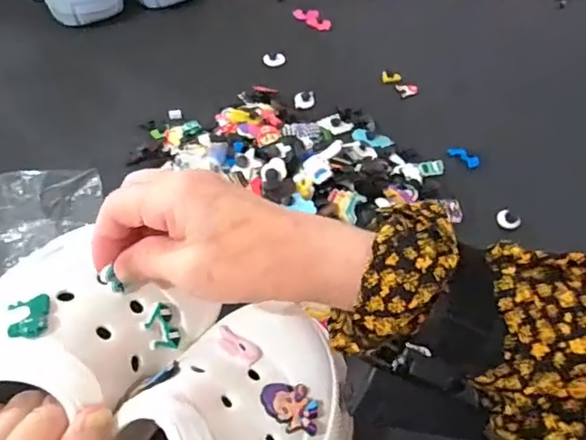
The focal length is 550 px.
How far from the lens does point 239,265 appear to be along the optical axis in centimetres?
25.9

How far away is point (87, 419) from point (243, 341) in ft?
0.319

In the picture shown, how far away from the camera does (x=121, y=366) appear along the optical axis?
11.26 inches

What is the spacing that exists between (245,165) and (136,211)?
0.230 m

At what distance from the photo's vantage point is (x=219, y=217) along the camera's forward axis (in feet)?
0.846

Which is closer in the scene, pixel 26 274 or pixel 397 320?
pixel 397 320

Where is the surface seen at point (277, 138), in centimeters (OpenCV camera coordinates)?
(-1.5, -7.8, 52.5)

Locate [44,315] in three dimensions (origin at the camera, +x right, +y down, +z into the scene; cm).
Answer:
(-12.5, 4.8, 27.2)

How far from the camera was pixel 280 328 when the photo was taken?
0.321 meters

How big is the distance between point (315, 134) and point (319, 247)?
0.967 feet

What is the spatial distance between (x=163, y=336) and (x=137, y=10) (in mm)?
583

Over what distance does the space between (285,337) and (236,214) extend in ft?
0.306

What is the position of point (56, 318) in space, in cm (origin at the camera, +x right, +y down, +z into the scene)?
(-12.1, 5.0, 27.7)

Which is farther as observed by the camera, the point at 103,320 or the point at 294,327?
the point at 294,327

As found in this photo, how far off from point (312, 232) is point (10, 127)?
471 millimetres

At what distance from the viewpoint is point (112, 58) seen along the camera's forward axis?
2.209 ft

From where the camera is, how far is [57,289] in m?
0.296

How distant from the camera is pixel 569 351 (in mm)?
253

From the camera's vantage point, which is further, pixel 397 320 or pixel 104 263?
pixel 104 263

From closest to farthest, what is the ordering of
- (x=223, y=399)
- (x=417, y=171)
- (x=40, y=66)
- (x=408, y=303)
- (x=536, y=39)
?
(x=408, y=303), (x=223, y=399), (x=417, y=171), (x=40, y=66), (x=536, y=39)

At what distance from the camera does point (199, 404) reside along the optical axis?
277mm

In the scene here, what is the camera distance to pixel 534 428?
0.278 m

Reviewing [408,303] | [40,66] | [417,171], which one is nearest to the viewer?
[408,303]
